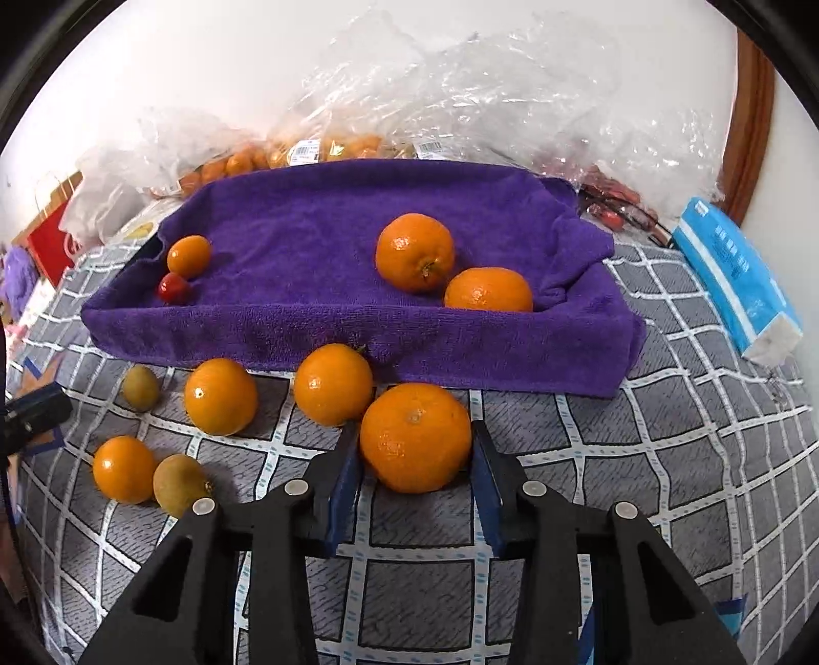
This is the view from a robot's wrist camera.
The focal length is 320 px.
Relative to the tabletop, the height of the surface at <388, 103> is 3.6in.
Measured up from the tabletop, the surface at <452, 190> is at 0.7in.
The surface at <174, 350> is 0.8in above the tabletop.
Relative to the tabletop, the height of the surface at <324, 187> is 0.9in.
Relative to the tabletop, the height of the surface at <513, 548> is 1.5in.
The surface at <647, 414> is 0.0in above the tabletop.
